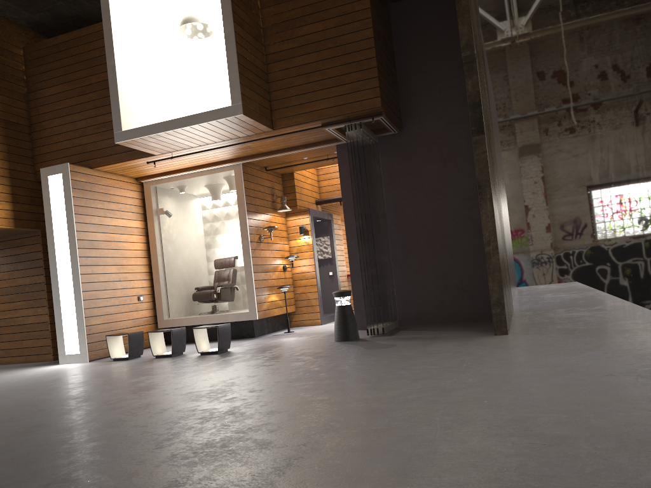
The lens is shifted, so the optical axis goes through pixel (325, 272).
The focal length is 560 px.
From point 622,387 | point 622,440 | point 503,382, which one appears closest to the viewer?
point 622,440

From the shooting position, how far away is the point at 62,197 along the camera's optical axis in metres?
8.71

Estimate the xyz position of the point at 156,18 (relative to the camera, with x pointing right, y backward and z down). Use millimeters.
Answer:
(-2661, -8844, -3992)

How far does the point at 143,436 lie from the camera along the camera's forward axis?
3446 millimetres

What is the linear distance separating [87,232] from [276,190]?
3.62 meters

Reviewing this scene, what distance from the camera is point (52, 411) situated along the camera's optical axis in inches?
184

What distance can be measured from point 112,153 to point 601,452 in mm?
8467

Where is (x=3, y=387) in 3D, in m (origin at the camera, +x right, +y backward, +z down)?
(-3.77, -6.60, 1.36)

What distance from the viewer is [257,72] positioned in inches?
305

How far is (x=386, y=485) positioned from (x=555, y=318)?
6.23 metres

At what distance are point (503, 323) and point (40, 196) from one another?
307 inches

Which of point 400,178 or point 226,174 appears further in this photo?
point 226,174

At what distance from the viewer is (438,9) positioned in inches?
339

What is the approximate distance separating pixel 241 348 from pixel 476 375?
4.61m

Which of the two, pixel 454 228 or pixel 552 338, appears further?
pixel 454 228

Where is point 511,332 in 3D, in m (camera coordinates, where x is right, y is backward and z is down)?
(2.19, -6.63, 0.71)

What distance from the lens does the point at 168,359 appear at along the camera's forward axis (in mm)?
7787

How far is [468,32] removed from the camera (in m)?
6.37

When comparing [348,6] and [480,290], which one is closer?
[348,6]

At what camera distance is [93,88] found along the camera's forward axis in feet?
29.8

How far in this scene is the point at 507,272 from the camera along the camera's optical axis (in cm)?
845

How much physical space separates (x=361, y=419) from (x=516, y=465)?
46.3 inches

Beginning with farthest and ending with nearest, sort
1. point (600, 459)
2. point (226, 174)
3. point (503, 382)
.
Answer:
point (226, 174) > point (503, 382) > point (600, 459)
